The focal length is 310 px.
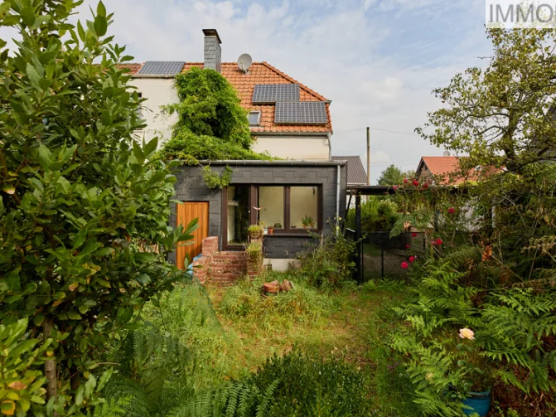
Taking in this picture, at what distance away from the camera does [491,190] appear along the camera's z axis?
498 cm

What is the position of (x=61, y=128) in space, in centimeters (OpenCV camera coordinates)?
(-99, -37, 140)

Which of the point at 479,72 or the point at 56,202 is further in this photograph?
the point at 479,72

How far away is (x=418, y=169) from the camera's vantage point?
2987cm

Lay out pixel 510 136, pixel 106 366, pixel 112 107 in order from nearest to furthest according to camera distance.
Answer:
1. pixel 112 107
2. pixel 106 366
3. pixel 510 136

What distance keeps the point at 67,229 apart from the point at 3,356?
0.54 meters

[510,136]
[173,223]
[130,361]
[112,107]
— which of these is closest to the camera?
[112,107]

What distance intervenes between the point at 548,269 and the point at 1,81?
5435mm

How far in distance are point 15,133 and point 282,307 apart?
4987mm

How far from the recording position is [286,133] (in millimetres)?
12535

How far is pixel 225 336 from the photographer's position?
13.8 ft

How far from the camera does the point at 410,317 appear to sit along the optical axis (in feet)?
12.3

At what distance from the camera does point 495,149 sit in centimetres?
517

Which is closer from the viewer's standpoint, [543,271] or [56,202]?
[56,202]

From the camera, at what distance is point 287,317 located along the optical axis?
5374mm

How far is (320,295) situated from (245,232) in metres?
3.45

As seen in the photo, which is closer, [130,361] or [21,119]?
[21,119]

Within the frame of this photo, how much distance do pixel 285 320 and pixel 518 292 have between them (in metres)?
3.31

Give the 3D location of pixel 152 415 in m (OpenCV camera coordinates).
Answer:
(-0.87, 1.43, 2.14)

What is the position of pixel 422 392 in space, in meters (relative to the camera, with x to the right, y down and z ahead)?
(1.28, 1.64, 2.75)

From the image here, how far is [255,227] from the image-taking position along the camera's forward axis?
26.4 ft

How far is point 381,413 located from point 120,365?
7.81ft

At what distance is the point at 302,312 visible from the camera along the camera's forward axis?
18.2 feet
